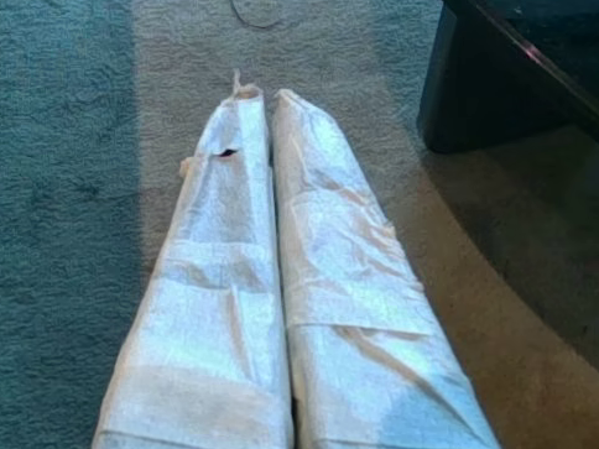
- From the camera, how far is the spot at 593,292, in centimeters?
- approx. 81.2 centimeters
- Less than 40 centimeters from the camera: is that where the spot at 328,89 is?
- no
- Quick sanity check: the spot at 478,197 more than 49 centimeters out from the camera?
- yes
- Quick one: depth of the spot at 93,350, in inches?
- approx. 28.9 inches
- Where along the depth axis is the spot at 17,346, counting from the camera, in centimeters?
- approx. 72.6 centimeters
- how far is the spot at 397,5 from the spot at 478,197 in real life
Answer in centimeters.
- approx. 25.0 centimeters
